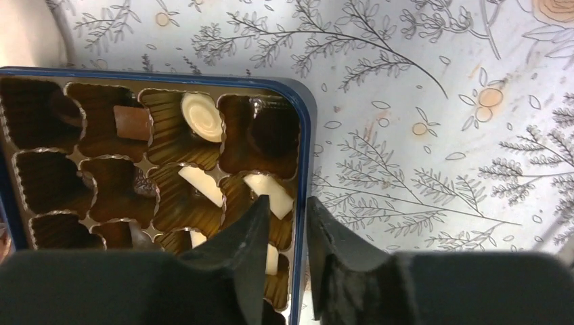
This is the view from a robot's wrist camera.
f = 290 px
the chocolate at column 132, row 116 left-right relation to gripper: left
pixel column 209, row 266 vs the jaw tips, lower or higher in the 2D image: lower
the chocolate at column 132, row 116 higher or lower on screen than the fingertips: higher
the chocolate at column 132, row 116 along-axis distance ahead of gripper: 6 centimeters
